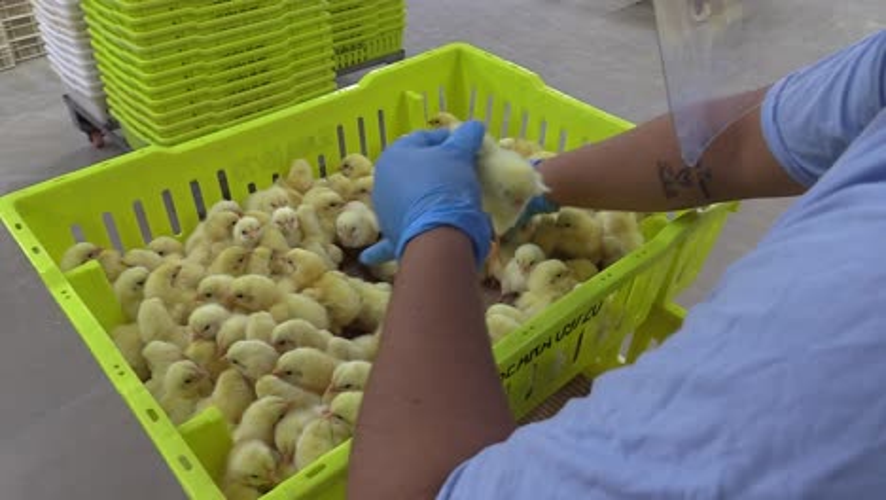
From where the camera is, is the blue latex glove near (428, 192) the more distant one compared to pixel (318, 167)? Return a boolean.

False

From where the camera is, is the chick held in hand near (500, 178) the more distant one compared to pixel (428, 400)? Return a boolean.

True

Guess how far pixel (538, 239) is from the lens.

~99.9 cm

40 cm: is pixel (616, 226) farther than that from the camera? Return a boolean.

True

I'd like to know the distance between the chick held in hand near (500, 178) and pixel (318, 167).

~25.1 cm

dist pixel (616, 226) to pixel (428, 400)?

~40.2 cm

Work out how far the blue latex glove near (428, 192) is from pixel (538, 239).

~23.3 cm

